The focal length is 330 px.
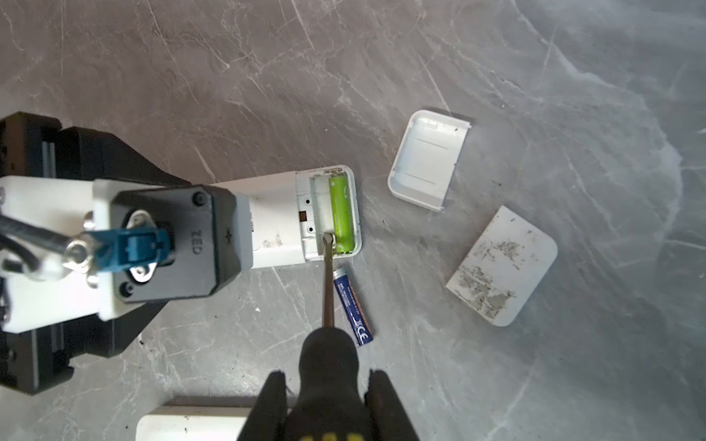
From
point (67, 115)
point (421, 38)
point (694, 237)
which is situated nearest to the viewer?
point (694, 237)

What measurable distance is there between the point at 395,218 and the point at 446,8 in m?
0.147

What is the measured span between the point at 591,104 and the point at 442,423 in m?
0.194

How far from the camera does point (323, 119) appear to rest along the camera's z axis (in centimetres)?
23.0

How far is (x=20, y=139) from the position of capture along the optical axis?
11.7 centimetres

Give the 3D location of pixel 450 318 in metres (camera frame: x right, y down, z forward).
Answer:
(0.054, 0.052, 0.198)

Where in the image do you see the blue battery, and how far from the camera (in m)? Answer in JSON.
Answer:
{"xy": [351, 306], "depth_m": 0.198}

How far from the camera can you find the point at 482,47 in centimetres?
22.4

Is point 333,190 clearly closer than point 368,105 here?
Yes

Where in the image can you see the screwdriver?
(328, 281)

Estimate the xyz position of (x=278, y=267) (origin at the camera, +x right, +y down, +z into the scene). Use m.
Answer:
(-0.050, 0.029, 0.216)

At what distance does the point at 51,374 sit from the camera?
12.5 cm

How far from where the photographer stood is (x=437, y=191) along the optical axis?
0.209 m

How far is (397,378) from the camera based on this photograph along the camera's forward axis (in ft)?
0.643

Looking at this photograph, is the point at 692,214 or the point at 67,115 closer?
the point at 692,214

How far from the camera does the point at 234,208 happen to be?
0.368 ft

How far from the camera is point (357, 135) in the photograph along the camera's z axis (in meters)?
0.225

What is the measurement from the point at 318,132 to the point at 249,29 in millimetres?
108

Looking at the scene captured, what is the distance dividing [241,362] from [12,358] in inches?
4.39
